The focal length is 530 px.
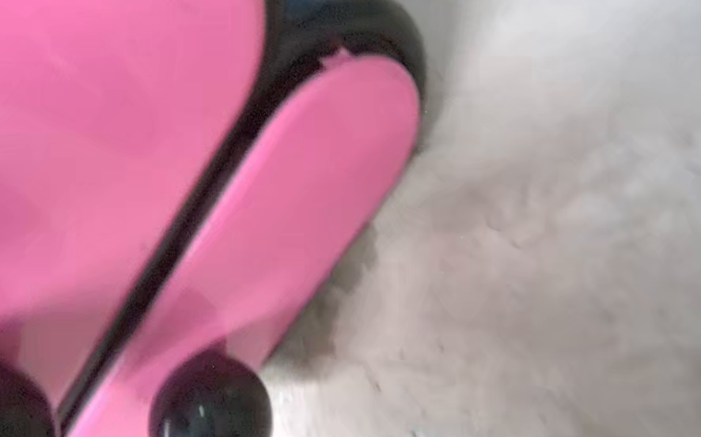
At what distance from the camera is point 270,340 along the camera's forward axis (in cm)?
15.1

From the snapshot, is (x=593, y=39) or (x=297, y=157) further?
(x=593, y=39)

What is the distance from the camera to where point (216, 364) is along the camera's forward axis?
124 mm

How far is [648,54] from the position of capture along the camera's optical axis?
0.128m

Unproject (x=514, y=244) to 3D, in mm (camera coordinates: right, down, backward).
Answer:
(39, 6, -136)

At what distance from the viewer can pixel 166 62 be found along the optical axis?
77 mm

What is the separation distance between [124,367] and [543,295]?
9.8cm

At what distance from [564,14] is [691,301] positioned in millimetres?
69

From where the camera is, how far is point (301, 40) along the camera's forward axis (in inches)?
3.87

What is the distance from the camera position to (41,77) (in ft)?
0.216

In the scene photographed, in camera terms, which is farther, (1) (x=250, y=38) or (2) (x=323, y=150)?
(2) (x=323, y=150)

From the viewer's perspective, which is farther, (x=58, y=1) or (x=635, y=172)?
(x=635, y=172)

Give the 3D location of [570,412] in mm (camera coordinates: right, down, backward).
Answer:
(48, 40, -125)

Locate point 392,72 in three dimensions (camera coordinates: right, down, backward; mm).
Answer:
(8, -30, -118)

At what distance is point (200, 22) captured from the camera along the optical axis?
7.7 cm

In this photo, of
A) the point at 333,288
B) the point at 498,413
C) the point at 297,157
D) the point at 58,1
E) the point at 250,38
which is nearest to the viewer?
the point at 58,1

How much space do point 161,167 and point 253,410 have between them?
60 millimetres

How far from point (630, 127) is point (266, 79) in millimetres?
84

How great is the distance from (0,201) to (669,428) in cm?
12.9

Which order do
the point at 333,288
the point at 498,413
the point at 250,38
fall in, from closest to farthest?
the point at 250,38
the point at 498,413
the point at 333,288

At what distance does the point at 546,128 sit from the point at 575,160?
0.010 metres

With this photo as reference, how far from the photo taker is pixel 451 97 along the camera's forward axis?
15.1cm

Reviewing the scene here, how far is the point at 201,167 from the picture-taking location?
0.094 metres
